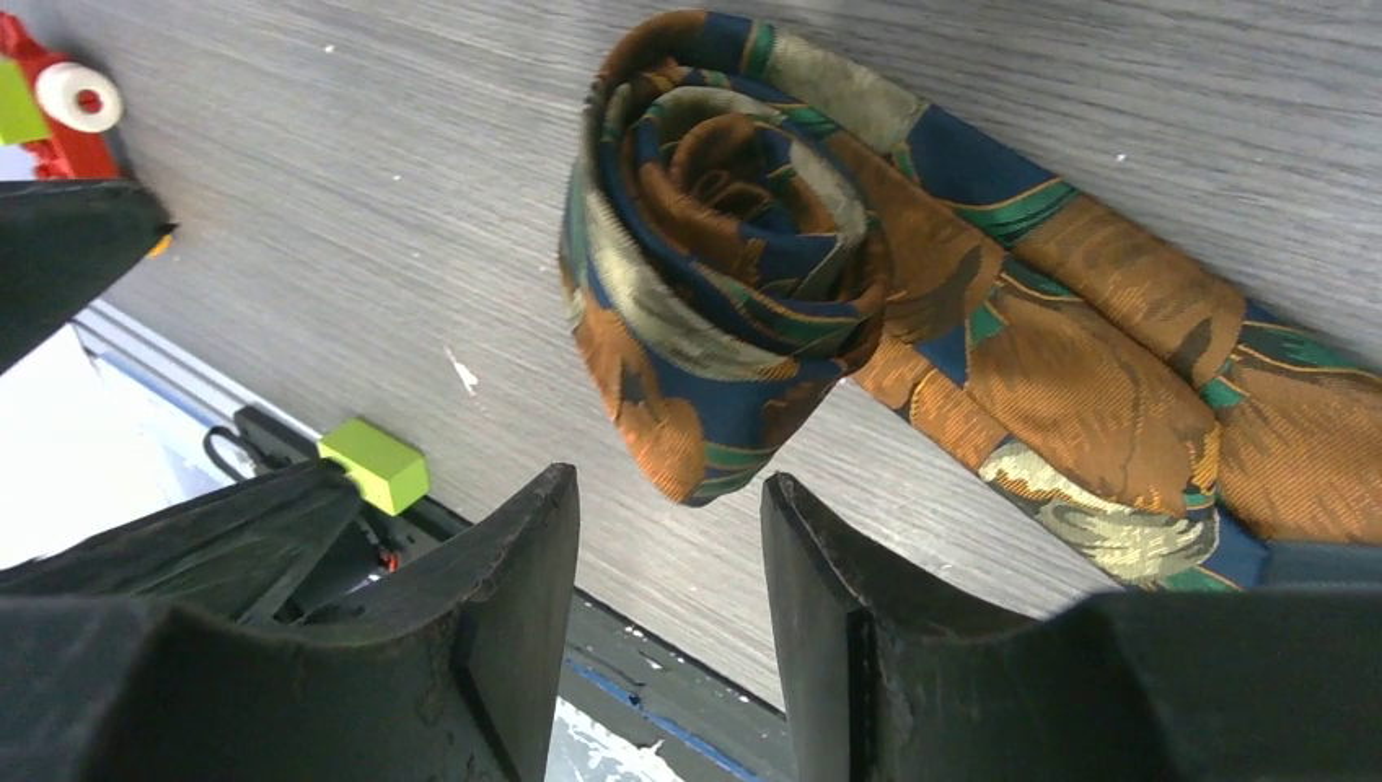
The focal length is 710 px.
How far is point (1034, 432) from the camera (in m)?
0.16
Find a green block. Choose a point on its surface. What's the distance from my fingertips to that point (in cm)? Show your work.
Where the fingertips would meet: at (668, 485), depth ≈ 14.9 cm
Green block: at (387, 468), depth ≈ 34.1 cm
Forward = object depth - fingertip depth = 34.1 - 14.9 = 19.2 cm
Right of the fingertips ≈ -14.0 cm
Down from the fingertips ≈ 1.5 cm
Straight-line distance = sqrt(forward^2 + right^2 + down^2) = sqrt(19.2^2 + (-14.0)^2 + 1.5^2) = 23.8 cm
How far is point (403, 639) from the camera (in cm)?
5.9
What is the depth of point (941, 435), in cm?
18.4
